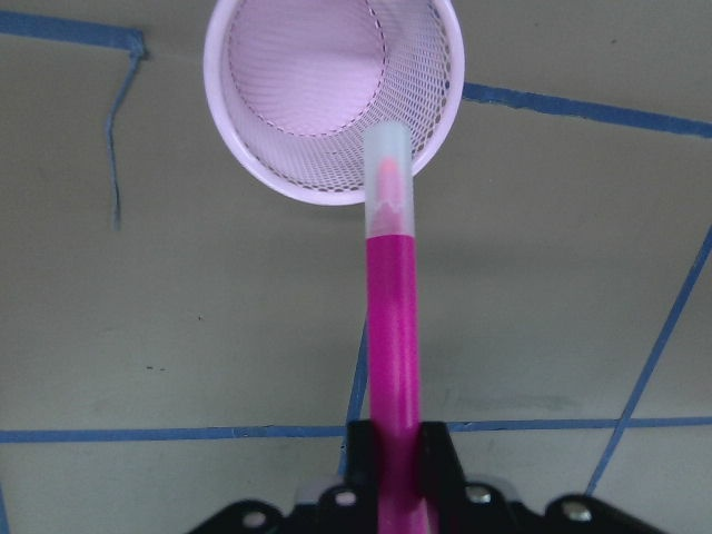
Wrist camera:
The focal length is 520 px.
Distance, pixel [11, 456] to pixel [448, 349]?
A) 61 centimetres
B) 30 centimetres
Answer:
B) 30 centimetres
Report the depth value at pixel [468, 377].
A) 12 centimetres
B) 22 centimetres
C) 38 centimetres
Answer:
C) 38 centimetres
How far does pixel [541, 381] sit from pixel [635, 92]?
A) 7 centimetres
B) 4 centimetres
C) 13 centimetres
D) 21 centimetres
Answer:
D) 21 centimetres
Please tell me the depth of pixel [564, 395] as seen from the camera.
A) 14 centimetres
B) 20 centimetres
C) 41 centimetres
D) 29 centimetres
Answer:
C) 41 centimetres
